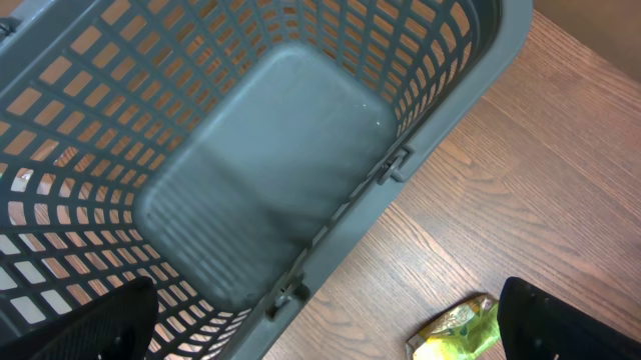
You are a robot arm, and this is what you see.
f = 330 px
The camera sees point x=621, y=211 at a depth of 44.4 centimeters.
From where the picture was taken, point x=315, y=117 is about 47.5 centimeters away.
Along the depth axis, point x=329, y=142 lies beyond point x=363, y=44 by 7.9 centimeters.
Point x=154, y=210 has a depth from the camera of 46.5 centimeters.
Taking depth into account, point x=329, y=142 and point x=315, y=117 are 4.2 centimeters apart.
